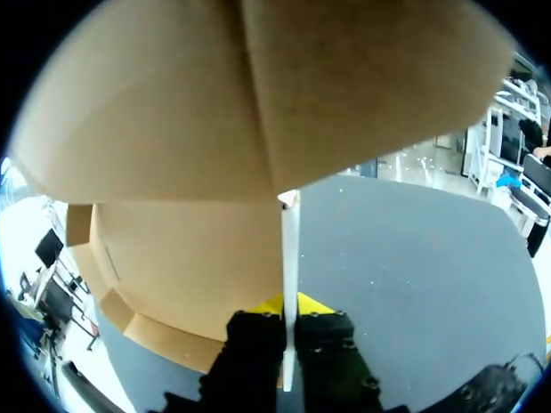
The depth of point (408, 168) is 229.3 cm.
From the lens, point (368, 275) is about 21.7 cm away.
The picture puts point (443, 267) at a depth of 17.9 cm.
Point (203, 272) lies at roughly 11.9 cm from the camera.
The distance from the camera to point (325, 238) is 30.6 cm.
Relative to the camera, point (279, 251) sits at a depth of 10.5 cm.
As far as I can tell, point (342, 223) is 32.8 cm from the camera.
